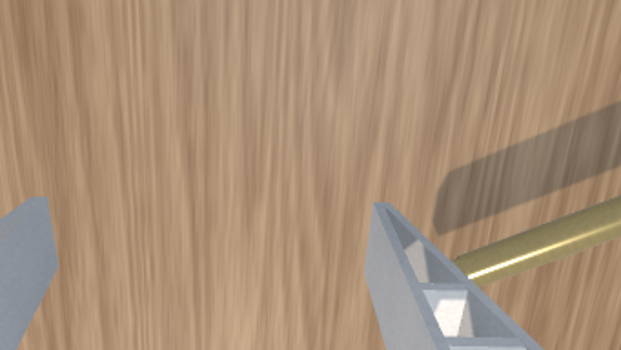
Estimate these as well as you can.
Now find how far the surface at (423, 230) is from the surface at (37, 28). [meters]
Looks like 0.126 m.
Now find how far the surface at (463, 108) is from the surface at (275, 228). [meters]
Looks like 0.063 m.
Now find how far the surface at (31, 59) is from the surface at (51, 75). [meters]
Looks like 0.007 m.
